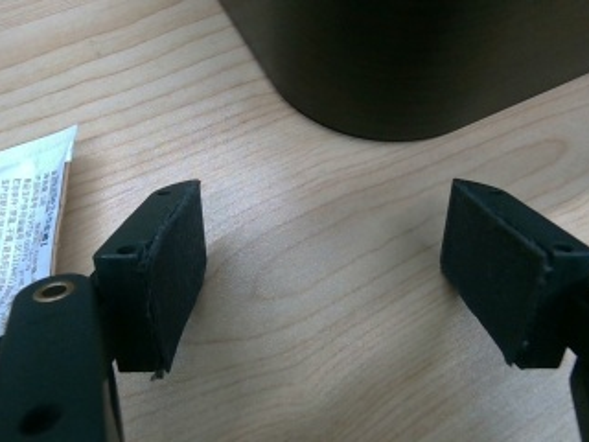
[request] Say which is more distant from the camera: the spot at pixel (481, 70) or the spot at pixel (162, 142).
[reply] The spot at pixel (162, 142).
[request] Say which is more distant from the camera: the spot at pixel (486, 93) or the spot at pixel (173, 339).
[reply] The spot at pixel (486, 93).
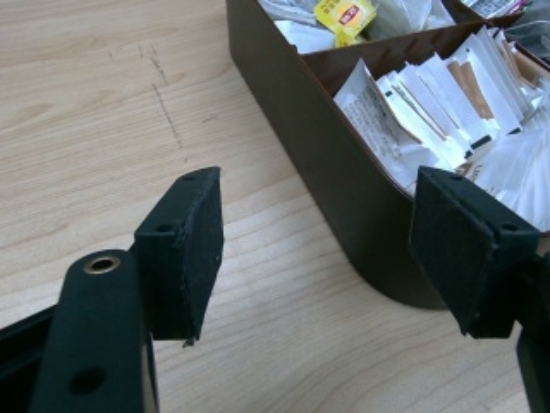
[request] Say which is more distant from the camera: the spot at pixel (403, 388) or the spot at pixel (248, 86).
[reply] The spot at pixel (248, 86).
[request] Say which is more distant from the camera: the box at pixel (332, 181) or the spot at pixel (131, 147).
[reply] The spot at pixel (131, 147).
